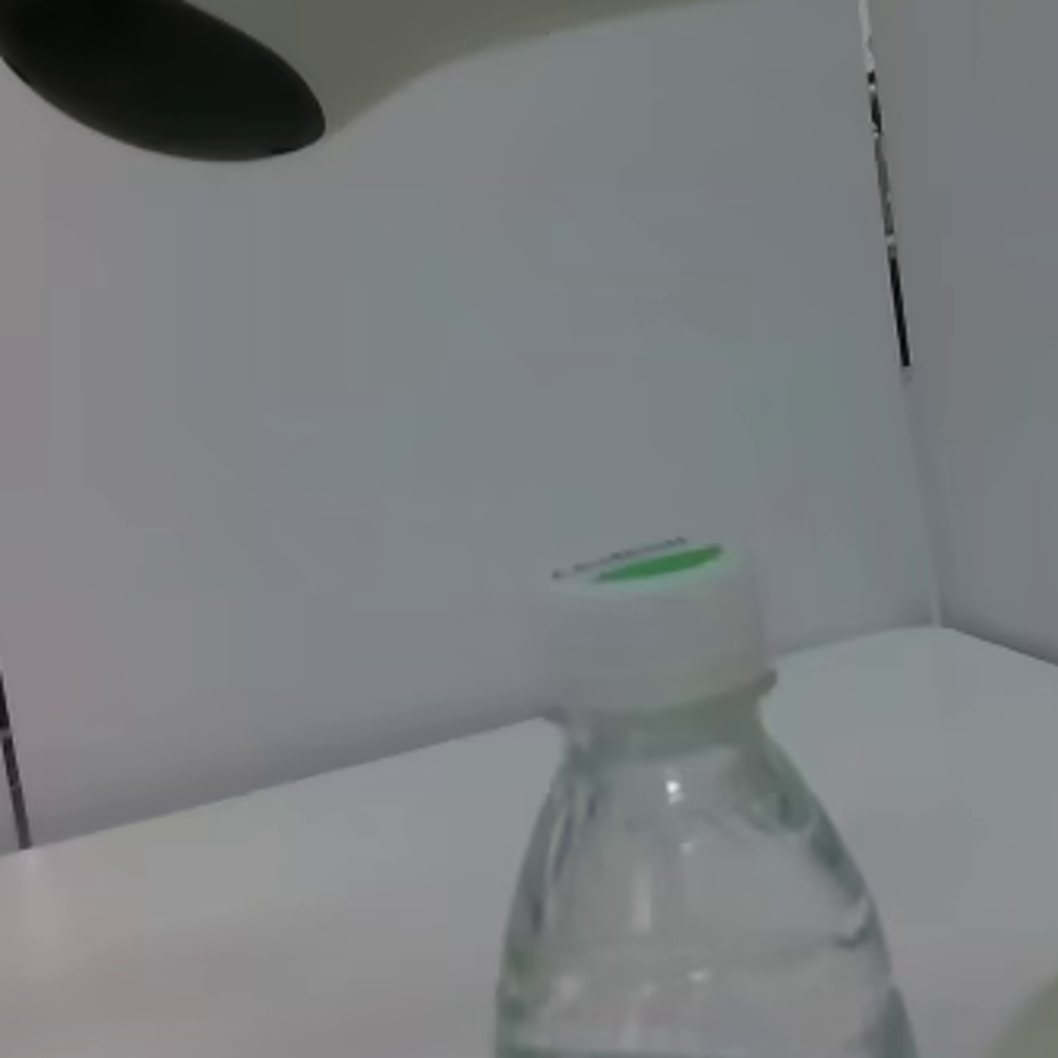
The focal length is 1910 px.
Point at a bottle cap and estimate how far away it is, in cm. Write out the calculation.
Position in the image: (658, 630)
Endpoints: (553, 648), (760, 607)
Size in the image = √((760 - 553)² + (648 - 607)²) = 211 px
Actual size ≈ 2.7 cm
Distance from the camera = focal length × actual size / size in the image = 1910 × 2.7 / 211 = 24.4 cm
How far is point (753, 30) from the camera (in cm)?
85.6
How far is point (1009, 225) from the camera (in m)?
0.80
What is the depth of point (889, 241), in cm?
89.3
